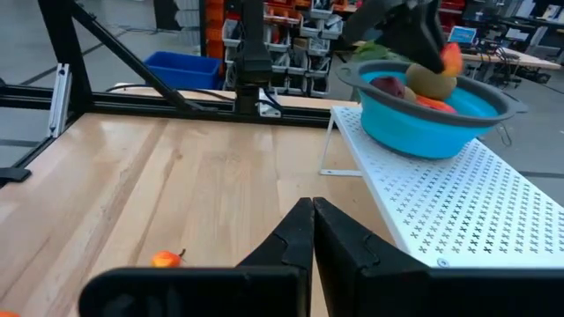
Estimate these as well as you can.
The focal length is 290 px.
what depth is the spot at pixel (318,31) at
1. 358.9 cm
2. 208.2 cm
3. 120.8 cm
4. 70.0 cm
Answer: 2.
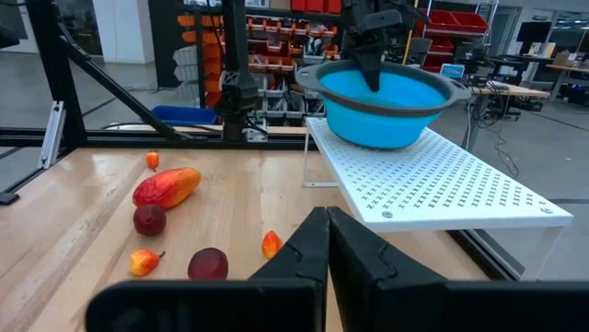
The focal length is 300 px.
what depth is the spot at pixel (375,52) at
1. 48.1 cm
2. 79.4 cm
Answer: 1.
